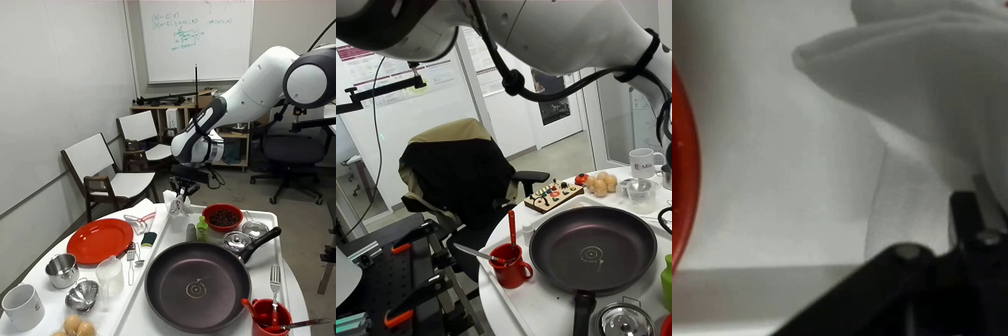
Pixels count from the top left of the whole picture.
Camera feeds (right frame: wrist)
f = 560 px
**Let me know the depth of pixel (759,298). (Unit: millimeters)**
268mm

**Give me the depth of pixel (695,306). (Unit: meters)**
0.265m

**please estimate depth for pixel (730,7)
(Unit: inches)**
9.4in

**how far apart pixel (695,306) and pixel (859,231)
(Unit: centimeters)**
8.2cm

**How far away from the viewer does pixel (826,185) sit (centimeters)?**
26.9cm

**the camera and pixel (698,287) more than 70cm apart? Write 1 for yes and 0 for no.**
0

